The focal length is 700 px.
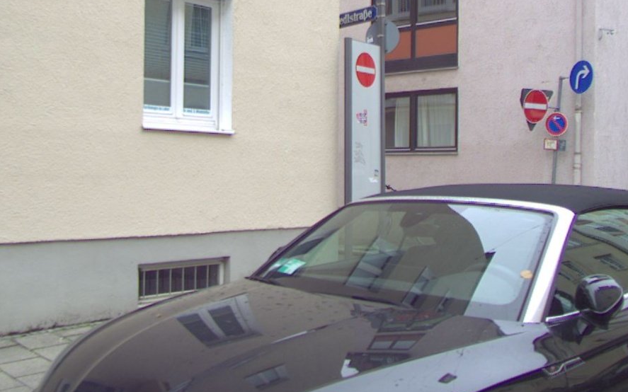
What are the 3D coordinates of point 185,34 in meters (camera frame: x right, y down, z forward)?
(-1.28, -1.54, 6.80)

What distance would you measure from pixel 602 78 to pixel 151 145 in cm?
984

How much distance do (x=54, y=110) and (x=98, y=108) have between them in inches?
16.5

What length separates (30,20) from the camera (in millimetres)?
5396

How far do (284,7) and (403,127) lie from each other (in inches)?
356

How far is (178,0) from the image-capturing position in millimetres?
6761

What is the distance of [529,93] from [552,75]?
901 mm

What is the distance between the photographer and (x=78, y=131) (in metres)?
5.75

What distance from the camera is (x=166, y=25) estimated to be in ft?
21.9

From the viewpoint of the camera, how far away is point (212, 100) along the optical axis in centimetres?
707

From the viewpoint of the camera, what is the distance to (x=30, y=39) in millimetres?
5402

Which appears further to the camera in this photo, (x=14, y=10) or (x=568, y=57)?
(x=568, y=57)

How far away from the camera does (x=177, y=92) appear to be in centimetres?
679

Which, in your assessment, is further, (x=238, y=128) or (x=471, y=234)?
(x=238, y=128)

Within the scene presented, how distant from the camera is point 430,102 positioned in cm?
1589

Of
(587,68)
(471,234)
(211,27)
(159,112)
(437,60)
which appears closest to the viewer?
(471,234)

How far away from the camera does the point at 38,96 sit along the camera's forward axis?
5.47 metres

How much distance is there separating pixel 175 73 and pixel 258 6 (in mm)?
1215

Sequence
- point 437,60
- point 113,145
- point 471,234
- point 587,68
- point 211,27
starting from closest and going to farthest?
1. point 471,234
2. point 113,145
3. point 211,27
4. point 587,68
5. point 437,60

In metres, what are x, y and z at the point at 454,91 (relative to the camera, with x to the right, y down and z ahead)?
(2.93, -2.17, 15.53)

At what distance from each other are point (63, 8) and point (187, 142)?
170 centimetres

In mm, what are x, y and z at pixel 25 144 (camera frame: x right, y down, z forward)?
(-2333, -395, 5411)

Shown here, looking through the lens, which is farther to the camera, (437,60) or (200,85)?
(437,60)
